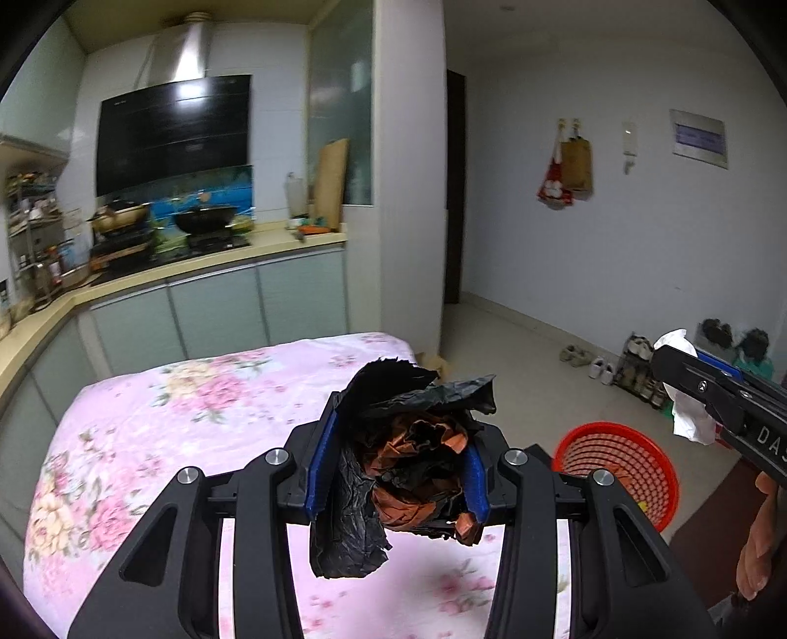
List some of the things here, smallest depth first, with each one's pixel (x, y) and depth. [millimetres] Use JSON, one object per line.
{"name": "black wok", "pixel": [204, 220], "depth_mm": 1017}
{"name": "wooden cutting board", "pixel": [329, 184], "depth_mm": 1189}
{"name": "brown paper bag", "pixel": [576, 152], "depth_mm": 1376}
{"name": "white shoe", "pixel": [607, 377], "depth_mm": 1460}
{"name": "white shoe", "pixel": [596, 367], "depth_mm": 1520}
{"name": "red bag", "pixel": [552, 191], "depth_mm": 1615}

